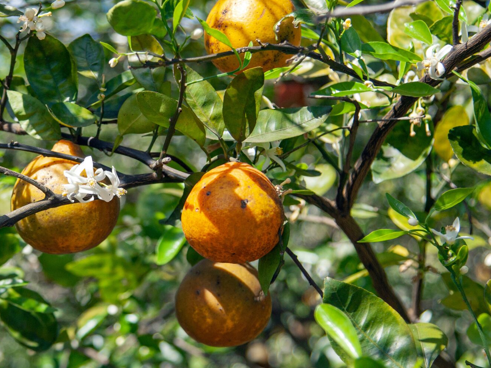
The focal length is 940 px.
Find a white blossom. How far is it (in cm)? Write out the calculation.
Pixel: (91, 182)
Edge pixels: (66, 178), (125, 191)
Size in the image = sqrt((125 - 66)^2 + (191 - 178)^2) = 60 px
Real size ≈ 3.9 cm
Distance = focal length * real size / size in the image = 940 * 3.9 / 60 = 61.1 cm
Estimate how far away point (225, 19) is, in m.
0.627
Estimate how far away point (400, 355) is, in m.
0.571
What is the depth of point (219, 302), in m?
0.685
